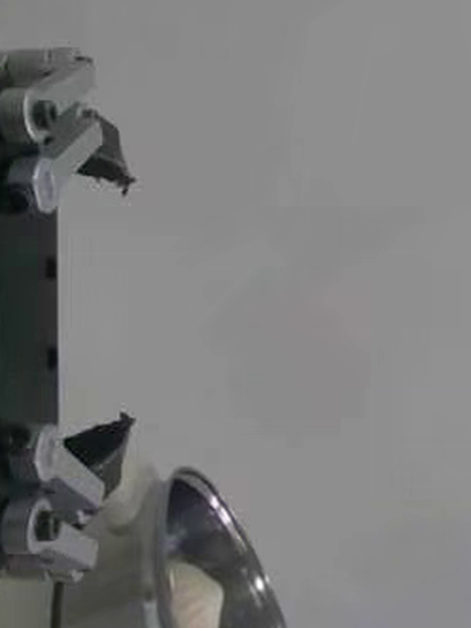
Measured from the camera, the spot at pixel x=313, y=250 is 70 cm away.
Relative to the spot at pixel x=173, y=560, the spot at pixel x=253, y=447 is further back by 21 cm.
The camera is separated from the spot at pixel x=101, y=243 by 72 cm.
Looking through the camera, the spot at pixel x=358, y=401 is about 73 cm away.
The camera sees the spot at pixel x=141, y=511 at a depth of 43 cm.
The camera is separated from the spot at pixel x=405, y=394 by 72 cm.
